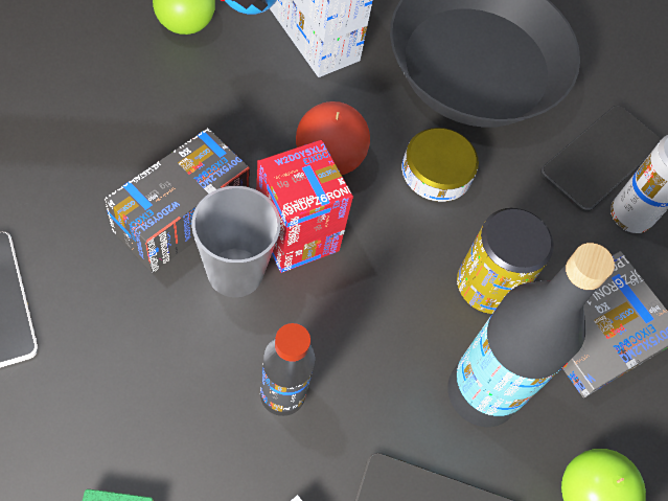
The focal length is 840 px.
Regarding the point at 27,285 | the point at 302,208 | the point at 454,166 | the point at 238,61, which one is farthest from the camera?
the point at 238,61

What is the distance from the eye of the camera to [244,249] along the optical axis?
91.8cm

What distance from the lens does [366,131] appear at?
940mm

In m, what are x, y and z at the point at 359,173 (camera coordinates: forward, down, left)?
(0.987, -0.090, -0.029)

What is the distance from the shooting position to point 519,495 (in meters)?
0.832

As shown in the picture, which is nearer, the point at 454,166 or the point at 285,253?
the point at 285,253

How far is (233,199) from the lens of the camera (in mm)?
847

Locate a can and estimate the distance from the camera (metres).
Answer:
(504, 257), 0.828 metres

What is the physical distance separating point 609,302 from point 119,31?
0.664 metres

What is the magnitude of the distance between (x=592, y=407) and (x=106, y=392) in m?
0.499

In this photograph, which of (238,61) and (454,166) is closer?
(454,166)

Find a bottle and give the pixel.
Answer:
[527,340]

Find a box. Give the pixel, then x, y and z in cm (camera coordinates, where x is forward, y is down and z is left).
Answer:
(618,329), at (89.6, 8.4, -30.2)

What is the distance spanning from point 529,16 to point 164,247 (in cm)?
57.6

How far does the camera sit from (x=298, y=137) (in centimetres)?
94.1

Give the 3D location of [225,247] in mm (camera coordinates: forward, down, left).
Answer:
(911, -3, 117)

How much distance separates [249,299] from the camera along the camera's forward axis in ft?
2.942

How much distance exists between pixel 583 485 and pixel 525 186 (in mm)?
368

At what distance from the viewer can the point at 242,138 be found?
99.1 centimetres

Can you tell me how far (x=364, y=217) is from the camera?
960 millimetres
